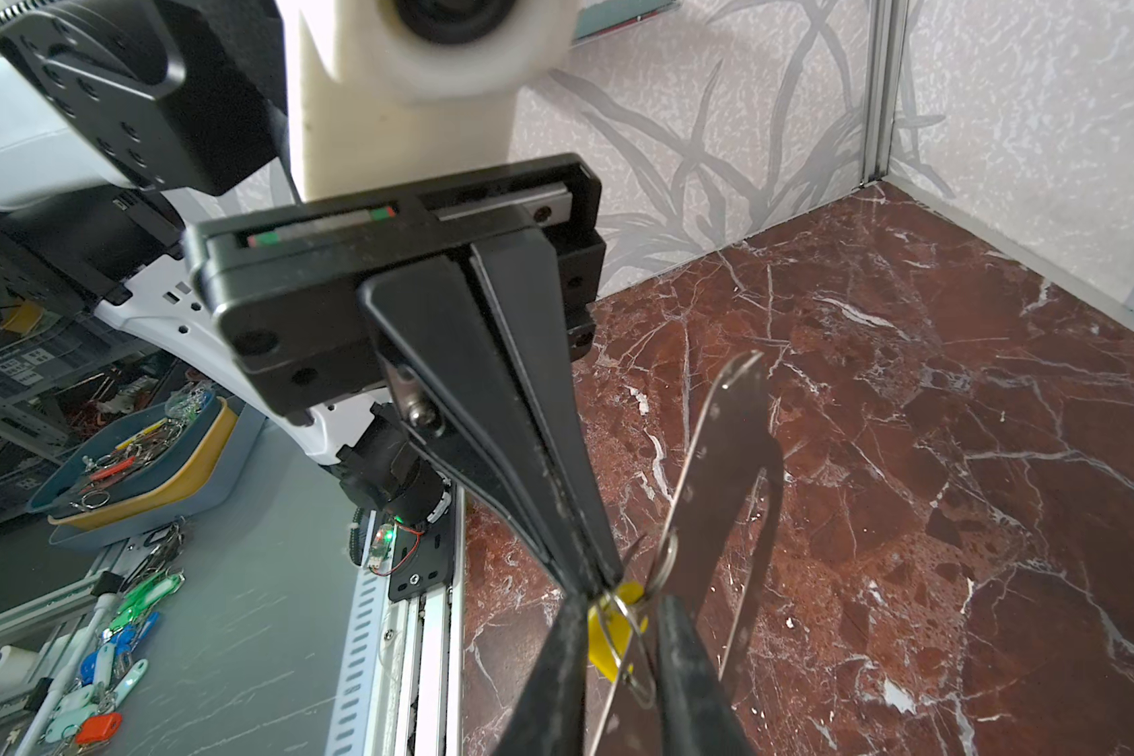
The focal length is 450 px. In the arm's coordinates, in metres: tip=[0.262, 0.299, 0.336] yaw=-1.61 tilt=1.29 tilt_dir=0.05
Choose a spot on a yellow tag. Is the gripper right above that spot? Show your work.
Yellow tag: at (610, 637)
Spot straight below the gripper: (610, 615)
Error right in the picture ~ -0.003 m
Error up in the picture ~ -0.001 m
Picture right, in the arm's axes = (cos(yaw), sin(yaw)) = (cos(-1.61), sin(-1.61)) = (-0.039, -0.999)
Picture up, in the arm's axes = (-sin(yaw), cos(yaw)) = (0.999, -0.039)
Move = error right * picture right + error up * picture up = -0.003 * (-0.039, -0.999) + (-0.001) * (0.999, -0.039) = (-0.001, 0.003) m
Target = tip + move = (0.262, 0.299) + (-0.001, 0.003) = (0.261, 0.302) m
Length of the move = sqrt((-0.001)**2 + 0.003**2) = 0.003 m
Lined up (within 0.02 m)? 0.003 < 0.02, so yes
